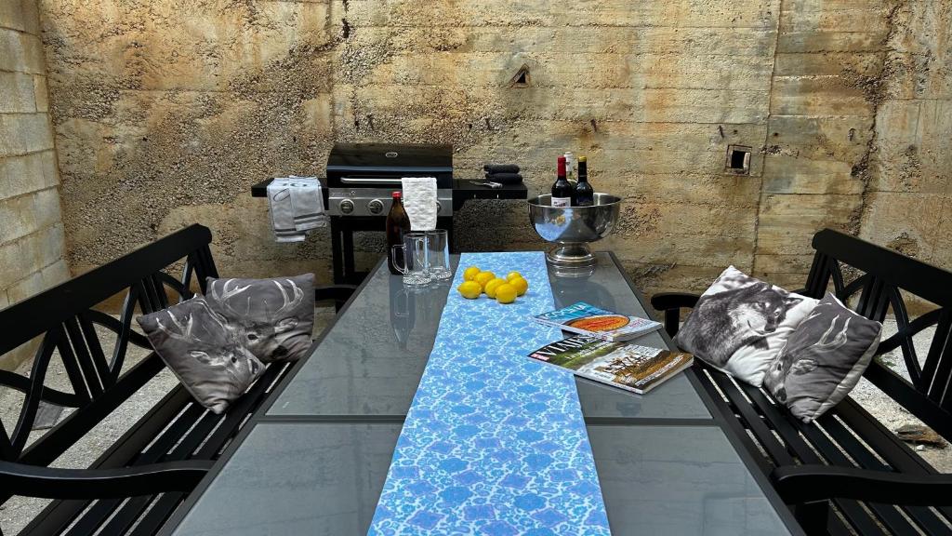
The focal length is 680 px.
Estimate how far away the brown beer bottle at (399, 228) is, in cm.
262.7
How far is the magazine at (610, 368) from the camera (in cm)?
164.7
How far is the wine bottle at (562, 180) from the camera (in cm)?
255.9
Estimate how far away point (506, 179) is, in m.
3.785
